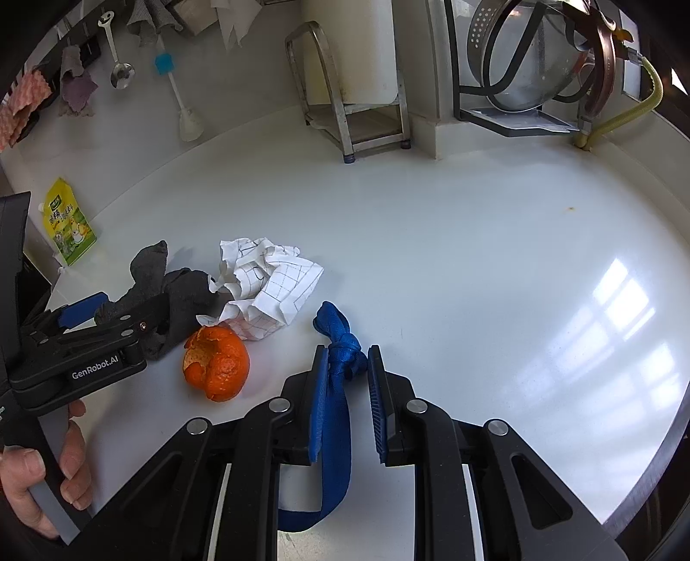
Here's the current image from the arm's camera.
The range from the camera to point (386, 393) is 84 millimetres.
The range from the camera to point (191, 343) is 126 millimetres.
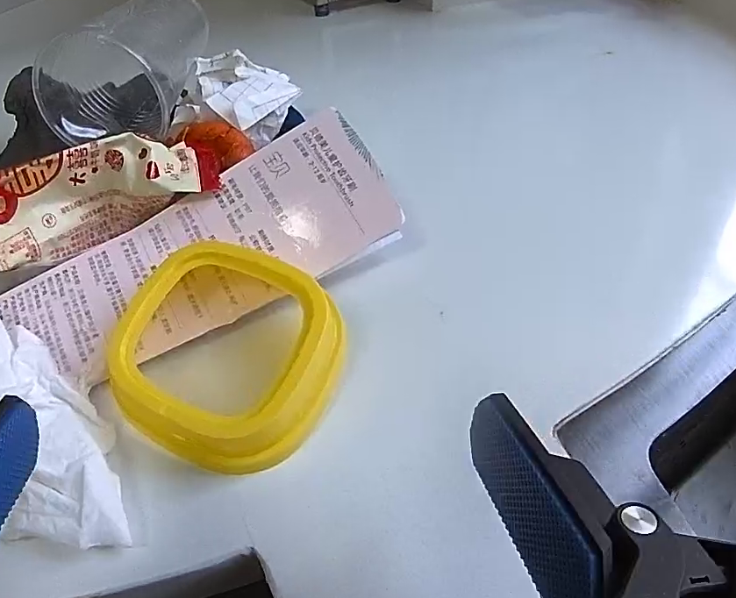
The range from the camera to point (300, 159) is 194 millimetres.
The range from the camera to point (204, 525) is 139 millimetres.
